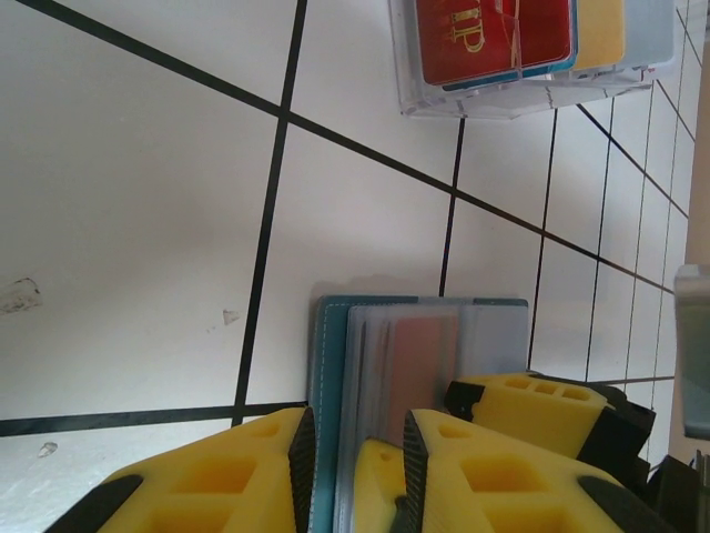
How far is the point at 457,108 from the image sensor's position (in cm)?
20.1

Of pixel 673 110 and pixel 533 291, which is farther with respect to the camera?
pixel 673 110

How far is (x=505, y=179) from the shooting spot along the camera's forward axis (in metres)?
0.247

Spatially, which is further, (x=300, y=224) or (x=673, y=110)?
(x=673, y=110)

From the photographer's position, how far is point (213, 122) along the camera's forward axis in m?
0.133

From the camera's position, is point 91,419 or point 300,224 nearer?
point 91,419

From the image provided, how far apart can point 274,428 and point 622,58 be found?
20.8cm

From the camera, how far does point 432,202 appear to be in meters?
0.205

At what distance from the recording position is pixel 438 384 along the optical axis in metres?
0.197

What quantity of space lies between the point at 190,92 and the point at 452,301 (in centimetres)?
14.6

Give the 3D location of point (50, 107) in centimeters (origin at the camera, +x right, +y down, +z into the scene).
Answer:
(-7.3, -3.9, 10.5)

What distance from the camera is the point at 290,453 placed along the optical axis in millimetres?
70

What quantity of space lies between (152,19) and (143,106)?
24mm

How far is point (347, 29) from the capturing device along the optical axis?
16.6 cm

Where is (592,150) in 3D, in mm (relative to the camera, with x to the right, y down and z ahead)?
(183, -90, 332)

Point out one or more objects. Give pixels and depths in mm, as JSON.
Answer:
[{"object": "card holder", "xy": [326, 366], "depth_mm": 159}, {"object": "counter", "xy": [132, 222], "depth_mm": 119}]

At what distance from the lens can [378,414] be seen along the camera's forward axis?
0.168m

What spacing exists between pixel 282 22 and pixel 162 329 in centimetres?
10.7
